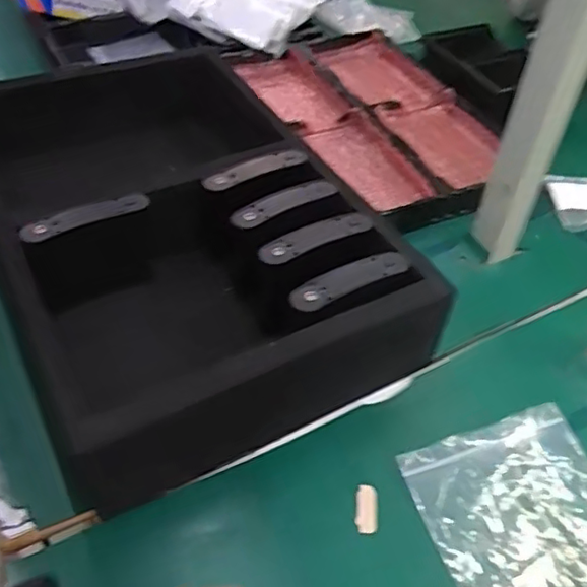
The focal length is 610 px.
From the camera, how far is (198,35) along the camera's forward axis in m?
1.16

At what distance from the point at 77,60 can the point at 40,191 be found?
0.43 metres

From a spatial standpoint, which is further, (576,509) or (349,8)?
(349,8)

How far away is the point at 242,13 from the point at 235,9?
15mm

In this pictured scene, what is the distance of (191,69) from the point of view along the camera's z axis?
890mm

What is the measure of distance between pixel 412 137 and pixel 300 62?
11.51 inches

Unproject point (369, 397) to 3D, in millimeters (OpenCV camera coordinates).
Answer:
(78, 107, 631)

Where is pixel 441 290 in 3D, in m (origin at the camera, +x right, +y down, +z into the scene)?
(0.139, -0.002, 0.577)

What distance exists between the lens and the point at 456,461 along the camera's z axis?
1.880 feet

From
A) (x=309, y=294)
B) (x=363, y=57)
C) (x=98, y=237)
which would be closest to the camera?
(x=309, y=294)

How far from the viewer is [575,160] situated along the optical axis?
4.098 feet

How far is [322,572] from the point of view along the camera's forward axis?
20.38 inches

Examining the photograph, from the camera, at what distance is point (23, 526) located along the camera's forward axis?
521 mm

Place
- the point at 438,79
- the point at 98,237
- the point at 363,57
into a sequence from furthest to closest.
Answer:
the point at 363,57
the point at 438,79
the point at 98,237

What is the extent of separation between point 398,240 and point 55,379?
351mm

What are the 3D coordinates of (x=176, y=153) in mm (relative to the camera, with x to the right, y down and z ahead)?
(-181, -215, 948)

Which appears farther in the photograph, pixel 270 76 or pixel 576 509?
pixel 270 76

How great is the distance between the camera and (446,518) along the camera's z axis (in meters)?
0.54

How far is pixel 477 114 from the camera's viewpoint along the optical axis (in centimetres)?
100.1

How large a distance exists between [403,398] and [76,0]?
1.02 meters

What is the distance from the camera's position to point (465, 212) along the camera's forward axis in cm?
83.9

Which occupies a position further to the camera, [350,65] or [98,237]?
[350,65]

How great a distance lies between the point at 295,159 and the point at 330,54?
1.772 feet
